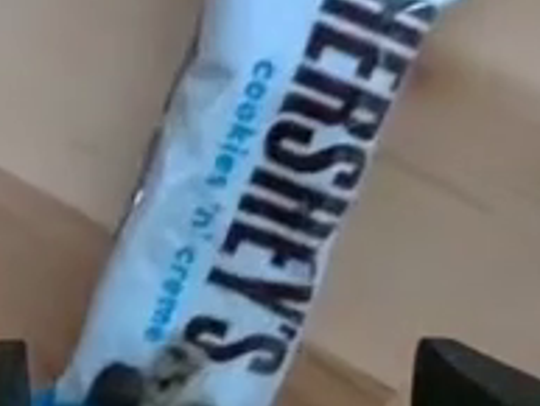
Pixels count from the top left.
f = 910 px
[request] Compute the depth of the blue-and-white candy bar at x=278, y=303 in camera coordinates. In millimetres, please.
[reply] ~116 millimetres.
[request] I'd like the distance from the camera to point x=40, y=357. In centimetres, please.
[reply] ~13.4 centimetres.
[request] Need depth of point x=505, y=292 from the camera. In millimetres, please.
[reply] ~125 millimetres.
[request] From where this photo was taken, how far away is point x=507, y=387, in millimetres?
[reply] ~94 millimetres.
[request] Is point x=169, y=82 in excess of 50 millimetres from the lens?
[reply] Yes.
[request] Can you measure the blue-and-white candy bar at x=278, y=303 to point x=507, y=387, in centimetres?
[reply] ~3.2 centimetres.
